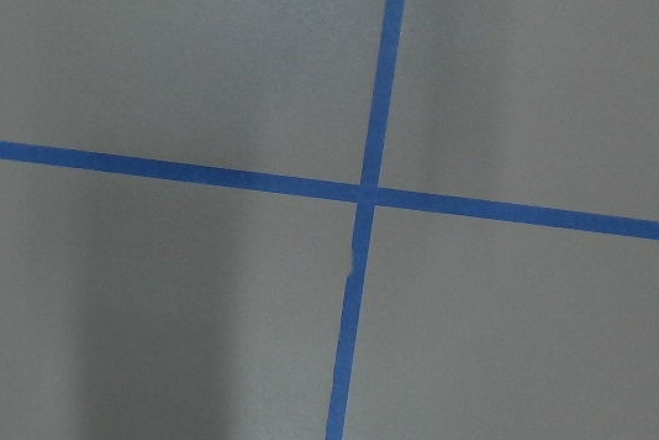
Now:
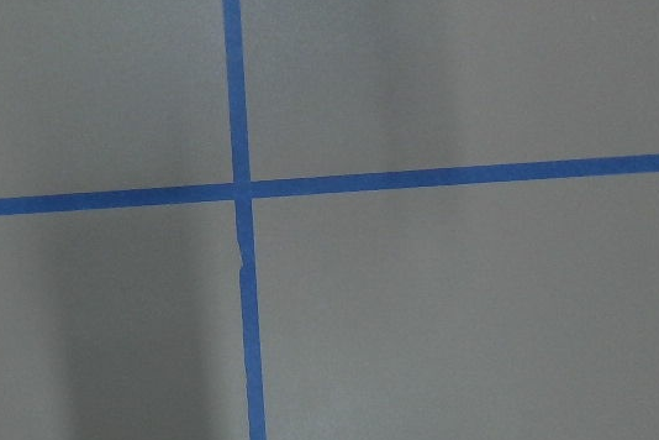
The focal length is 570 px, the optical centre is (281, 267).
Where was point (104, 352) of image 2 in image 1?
[191, 332]
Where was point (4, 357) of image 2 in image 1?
[86, 317]
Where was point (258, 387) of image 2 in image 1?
[344, 398]
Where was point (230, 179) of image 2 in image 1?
[359, 179]
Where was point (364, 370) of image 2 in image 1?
[456, 402]
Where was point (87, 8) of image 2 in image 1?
out of view
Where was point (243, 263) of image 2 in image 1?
[355, 269]
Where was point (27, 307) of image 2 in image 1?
[121, 270]
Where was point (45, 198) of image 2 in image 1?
[161, 160]
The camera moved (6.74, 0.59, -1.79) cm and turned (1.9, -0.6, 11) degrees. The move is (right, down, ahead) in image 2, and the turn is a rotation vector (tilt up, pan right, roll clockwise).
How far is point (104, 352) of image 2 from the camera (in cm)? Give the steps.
Match in image 1: (191, 332)
Lens distortion: small
Corrected for the turn = (191, 332) rotated by (-1.9, 0.6, -11) degrees = (213, 366)
Shift in x = 213 - 104 = 109 px
Pixels from centre = 213 - 281 = -68 px
Depth = (focal length * move right - pixels from centre * move ahead) / shift = (570 * 6.74 - (-68) * (-1.79)) / 109 = (3841.8 - 121.72) / 109 = 3720.08 / 109 = 34.1 cm
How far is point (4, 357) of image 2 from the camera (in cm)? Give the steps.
Match in image 1: (86, 317)
Lens distortion: small
Corrected for the turn = (86, 317) rotated by (-1.9, 0.6, -11) degrees = (107, 372)
Shift in x = 107 - 4 = 103 px
Pixels from centre = 107 - 281 = -174 px
Depth = (focal length * move right - pixels from centre * move ahead) / shift = (570 * 6.74 - (-174) * (-1.79)) / 103 = (3841.8 - 311.46) / 103 = 3530.34 / 103 = 34.3 cm
